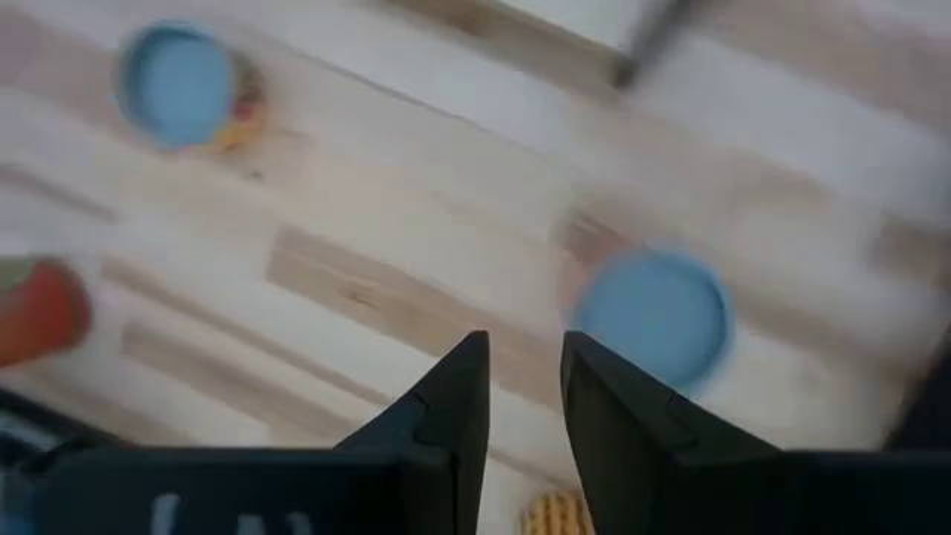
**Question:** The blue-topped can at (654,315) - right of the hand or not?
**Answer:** Yes

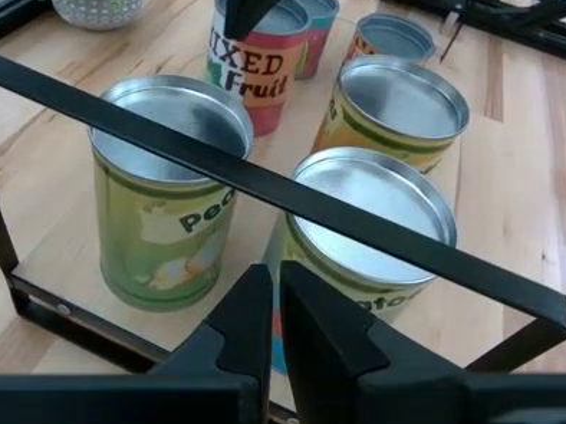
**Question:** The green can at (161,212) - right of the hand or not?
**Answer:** No

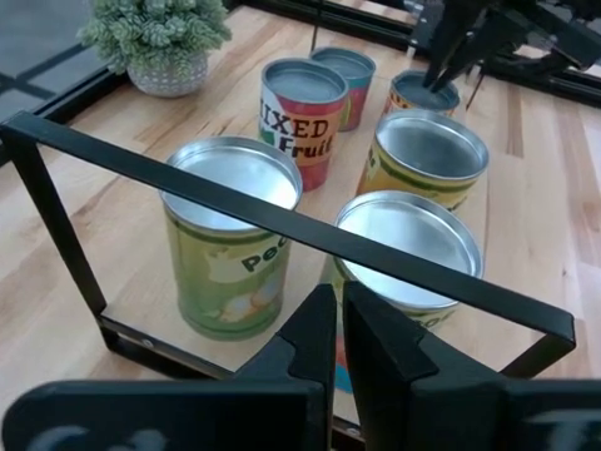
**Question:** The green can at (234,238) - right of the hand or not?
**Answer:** No

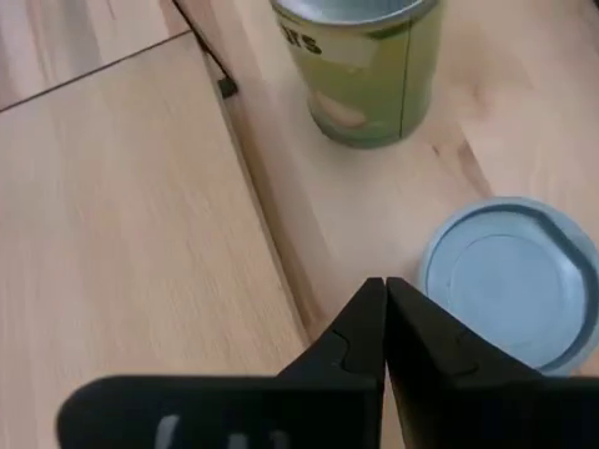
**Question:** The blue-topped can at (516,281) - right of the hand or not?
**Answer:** Yes

